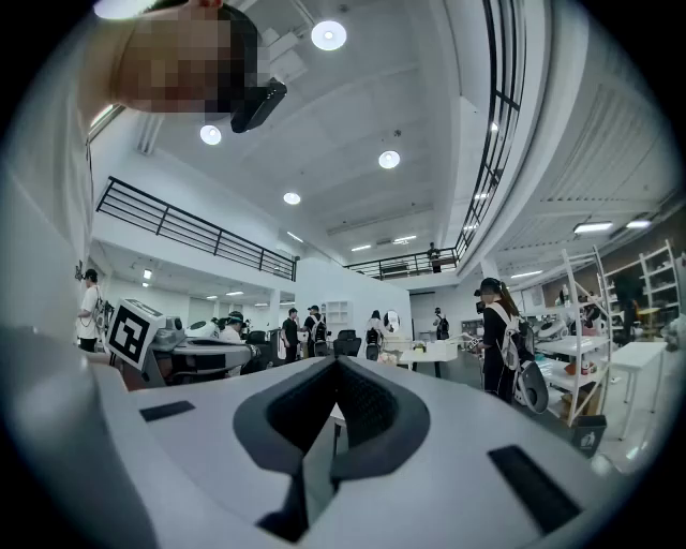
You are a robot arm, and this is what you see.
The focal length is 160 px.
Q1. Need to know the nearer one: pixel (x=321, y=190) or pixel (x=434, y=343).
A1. pixel (x=434, y=343)

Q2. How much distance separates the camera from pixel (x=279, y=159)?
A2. 4.09 meters

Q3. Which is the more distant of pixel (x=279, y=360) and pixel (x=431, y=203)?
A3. pixel (x=431, y=203)

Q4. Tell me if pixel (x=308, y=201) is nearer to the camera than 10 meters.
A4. yes

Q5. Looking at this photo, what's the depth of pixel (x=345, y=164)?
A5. 4.53 meters

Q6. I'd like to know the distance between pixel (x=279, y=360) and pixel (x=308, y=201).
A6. 5.61 meters

